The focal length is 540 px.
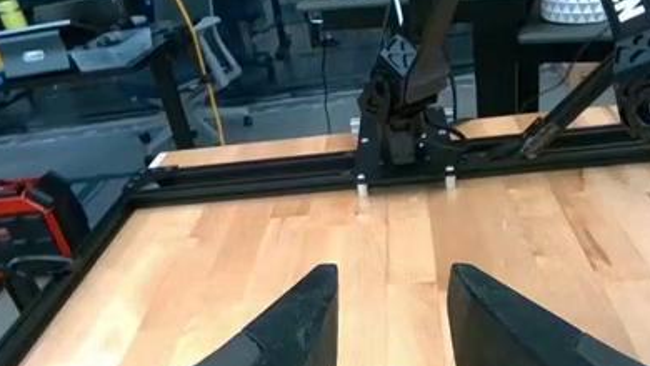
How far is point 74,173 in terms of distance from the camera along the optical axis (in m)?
2.91

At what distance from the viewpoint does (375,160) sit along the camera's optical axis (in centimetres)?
68.5

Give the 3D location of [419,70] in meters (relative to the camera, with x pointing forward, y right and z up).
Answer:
(0.589, 0.104, 0.123)

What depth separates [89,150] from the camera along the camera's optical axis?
3.19 meters

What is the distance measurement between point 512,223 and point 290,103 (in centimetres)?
291.7

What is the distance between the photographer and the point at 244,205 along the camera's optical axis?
69.1 centimetres

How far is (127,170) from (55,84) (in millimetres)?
1021

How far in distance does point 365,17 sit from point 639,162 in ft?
1.91

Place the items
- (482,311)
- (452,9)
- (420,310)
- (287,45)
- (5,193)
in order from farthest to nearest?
(287,45), (5,193), (452,9), (420,310), (482,311)

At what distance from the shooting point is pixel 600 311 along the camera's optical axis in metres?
0.44

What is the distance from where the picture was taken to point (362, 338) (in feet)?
1.51

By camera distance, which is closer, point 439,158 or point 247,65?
point 439,158

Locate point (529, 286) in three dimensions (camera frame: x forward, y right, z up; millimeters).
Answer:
(479, 185, -94)

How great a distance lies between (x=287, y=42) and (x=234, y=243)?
9.871 feet

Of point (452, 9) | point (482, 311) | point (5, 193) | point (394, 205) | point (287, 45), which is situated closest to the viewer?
point (482, 311)

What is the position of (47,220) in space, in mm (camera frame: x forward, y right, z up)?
(1985, -1010, -137)

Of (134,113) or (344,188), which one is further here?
(134,113)

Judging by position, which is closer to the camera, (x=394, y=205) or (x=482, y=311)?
(x=482, y=311)

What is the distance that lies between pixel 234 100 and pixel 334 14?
8.499 ft

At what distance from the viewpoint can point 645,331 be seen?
1.352 ft

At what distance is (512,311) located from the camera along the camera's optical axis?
0.08 m

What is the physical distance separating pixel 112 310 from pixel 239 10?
312.3cm

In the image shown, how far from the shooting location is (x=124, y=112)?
3526 millimetres
